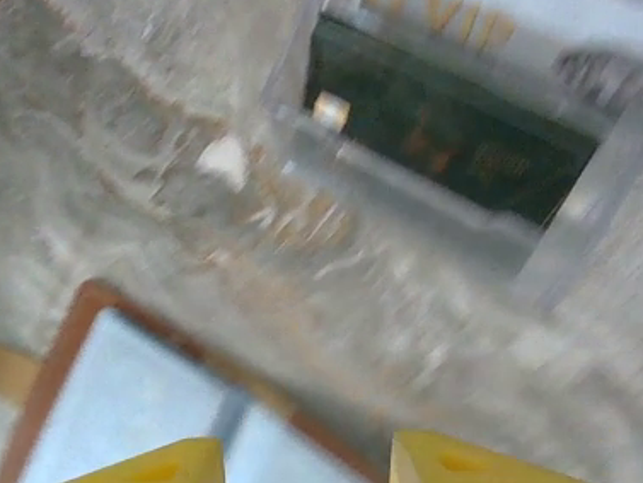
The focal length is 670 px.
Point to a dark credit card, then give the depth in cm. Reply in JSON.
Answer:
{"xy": [451, 128], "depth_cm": 19.2}

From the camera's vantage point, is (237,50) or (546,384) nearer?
(546,384)

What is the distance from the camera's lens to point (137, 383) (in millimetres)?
244

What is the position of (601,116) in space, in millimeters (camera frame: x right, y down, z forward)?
(73, -33, 174)

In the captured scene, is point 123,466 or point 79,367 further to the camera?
point 79,367

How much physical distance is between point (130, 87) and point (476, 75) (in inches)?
5.70

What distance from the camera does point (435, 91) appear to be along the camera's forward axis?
18.8 cm

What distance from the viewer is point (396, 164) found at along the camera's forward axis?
209 mm

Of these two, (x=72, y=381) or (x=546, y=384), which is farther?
(x=72, y=381)

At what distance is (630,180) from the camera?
0.212m

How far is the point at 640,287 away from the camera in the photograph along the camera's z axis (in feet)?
0.696

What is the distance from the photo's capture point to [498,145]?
187 millimetres

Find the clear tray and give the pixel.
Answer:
[437, 214]

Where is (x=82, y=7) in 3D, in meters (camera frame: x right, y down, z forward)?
(-0.100, -0.098, 0.271)

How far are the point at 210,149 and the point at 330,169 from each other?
1.89 inches

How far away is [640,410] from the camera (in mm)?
211

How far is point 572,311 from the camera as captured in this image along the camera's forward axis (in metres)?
0.217

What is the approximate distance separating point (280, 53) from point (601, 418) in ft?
0.547
